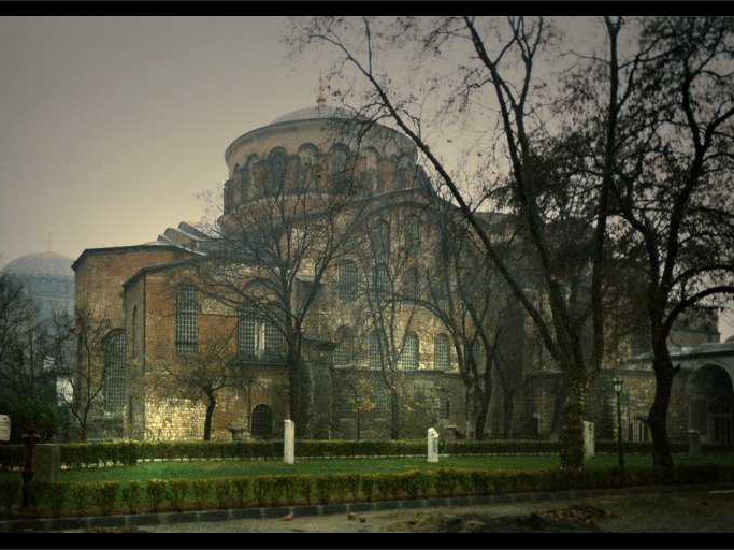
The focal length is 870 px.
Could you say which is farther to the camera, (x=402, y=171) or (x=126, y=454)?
(x=402, y=171)

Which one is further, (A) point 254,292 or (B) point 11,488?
(A) point 254,292

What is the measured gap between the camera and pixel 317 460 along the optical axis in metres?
13.9

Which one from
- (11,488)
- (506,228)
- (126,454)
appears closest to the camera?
(11,488)

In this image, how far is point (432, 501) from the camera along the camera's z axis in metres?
10.9

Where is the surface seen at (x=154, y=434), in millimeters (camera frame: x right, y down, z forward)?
(-3326, 2495, 13636)

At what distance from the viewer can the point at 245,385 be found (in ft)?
49.9

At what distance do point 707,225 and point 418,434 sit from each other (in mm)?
5594

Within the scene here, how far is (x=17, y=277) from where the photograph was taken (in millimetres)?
11425

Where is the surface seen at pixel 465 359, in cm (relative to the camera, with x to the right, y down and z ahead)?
(184, 157, 1613)

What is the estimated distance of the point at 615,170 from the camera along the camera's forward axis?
12566 mm

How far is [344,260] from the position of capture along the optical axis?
15678mm

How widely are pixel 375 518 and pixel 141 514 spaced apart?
8.69 feet

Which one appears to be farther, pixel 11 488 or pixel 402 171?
pixel 402 171

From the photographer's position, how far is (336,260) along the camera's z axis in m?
15.7

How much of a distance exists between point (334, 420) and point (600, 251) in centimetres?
570

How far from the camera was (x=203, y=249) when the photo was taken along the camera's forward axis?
15827 mm

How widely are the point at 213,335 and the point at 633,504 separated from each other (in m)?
7.83

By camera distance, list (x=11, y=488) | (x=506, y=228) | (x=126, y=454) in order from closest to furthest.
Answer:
(x=11, y=488), (x=126, y=454), (x=506, y=228)

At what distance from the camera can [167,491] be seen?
32.2 feet

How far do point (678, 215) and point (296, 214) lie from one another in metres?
7.20

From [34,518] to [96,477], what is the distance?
133 centimetres

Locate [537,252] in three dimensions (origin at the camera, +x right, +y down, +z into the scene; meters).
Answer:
(2.70, -0.35, 13.73)
